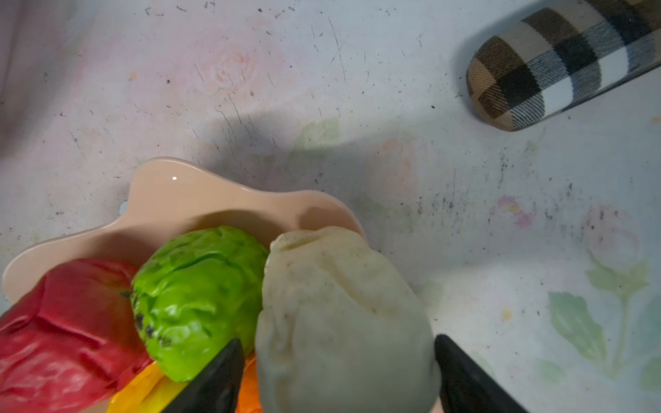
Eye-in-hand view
With respect to the fingers, the green fruit is located on the left.
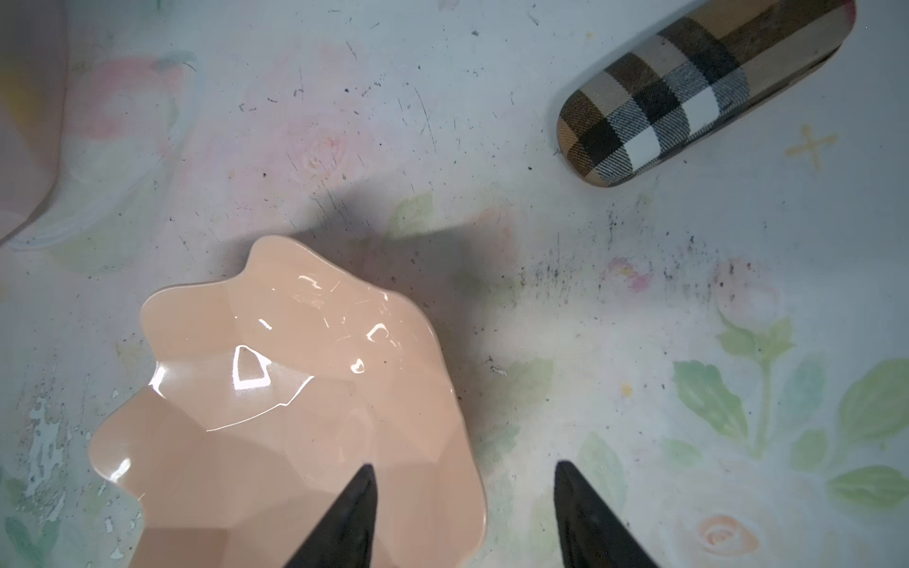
With respect to the fingers, the peach bowl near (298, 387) is located on the left.
